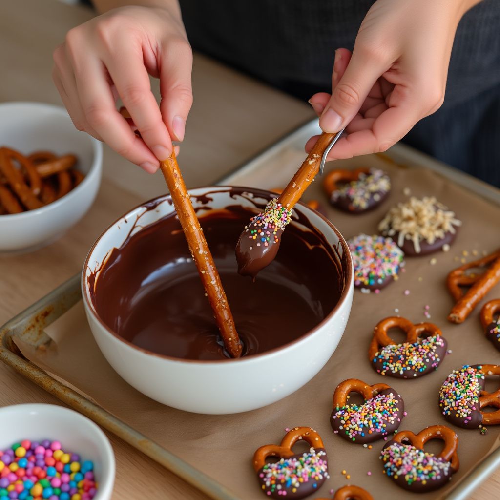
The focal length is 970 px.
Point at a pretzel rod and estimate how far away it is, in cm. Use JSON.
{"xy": [202, 254], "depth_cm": 58.5}
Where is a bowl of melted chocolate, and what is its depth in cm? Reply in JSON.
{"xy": [180, 312], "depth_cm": 62.3}
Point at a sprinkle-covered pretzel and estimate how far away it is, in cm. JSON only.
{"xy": [408, 351], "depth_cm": 60.4}
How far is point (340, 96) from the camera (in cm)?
57.4
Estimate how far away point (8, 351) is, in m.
0.610
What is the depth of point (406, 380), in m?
0.600
